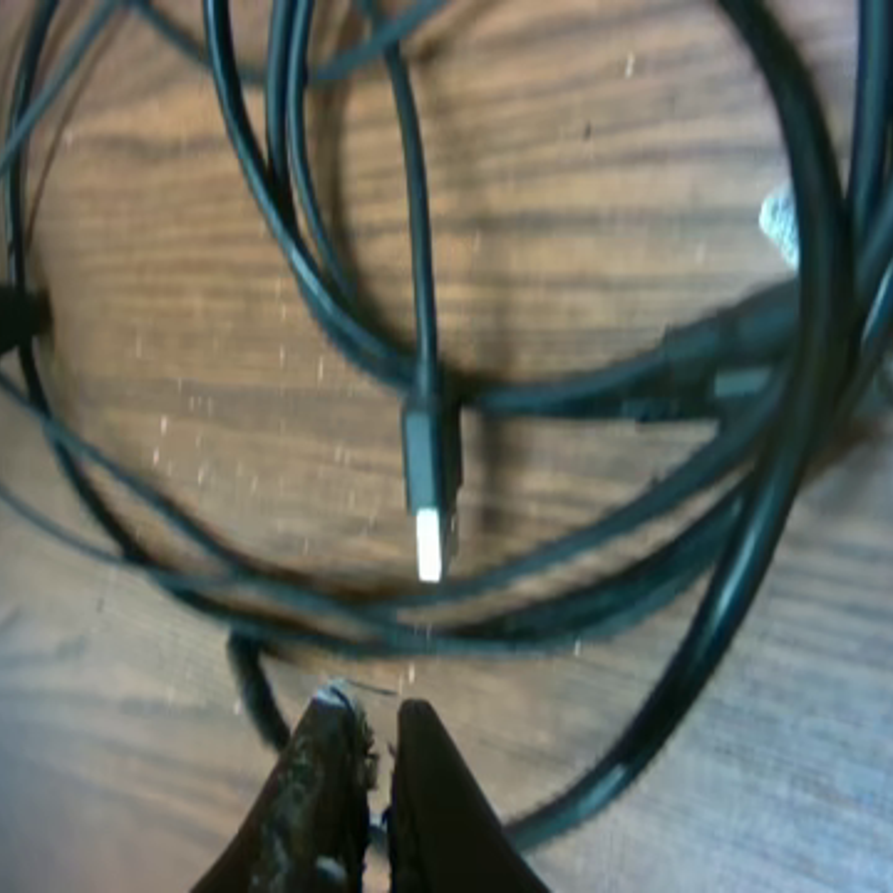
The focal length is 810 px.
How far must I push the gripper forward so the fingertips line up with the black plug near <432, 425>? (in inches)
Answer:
2.3
